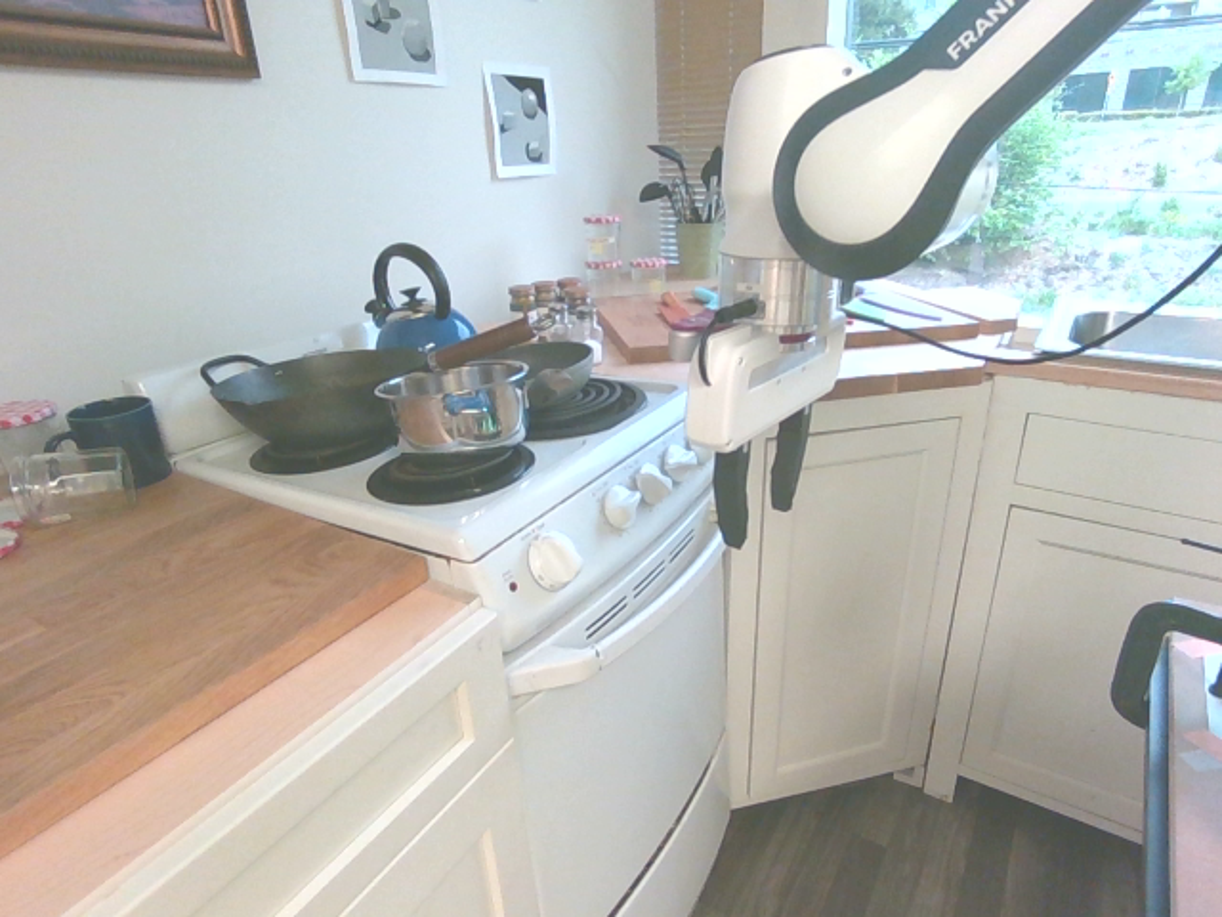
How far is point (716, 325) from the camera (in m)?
0.51
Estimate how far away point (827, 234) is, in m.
0.41
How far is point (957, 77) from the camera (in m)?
0.36
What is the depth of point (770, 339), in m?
0.54
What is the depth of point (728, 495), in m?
0.59
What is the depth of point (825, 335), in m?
0.62
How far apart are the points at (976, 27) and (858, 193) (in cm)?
8.8
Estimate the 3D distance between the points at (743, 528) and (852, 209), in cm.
27.2
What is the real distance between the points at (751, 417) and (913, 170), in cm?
20.7
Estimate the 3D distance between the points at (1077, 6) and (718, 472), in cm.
34.9
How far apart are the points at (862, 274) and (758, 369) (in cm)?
12.7
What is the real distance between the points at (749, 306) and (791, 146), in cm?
13.1
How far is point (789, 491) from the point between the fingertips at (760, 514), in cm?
4.1
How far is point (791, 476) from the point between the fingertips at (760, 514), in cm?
4.7
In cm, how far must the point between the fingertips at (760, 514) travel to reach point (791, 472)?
4.8
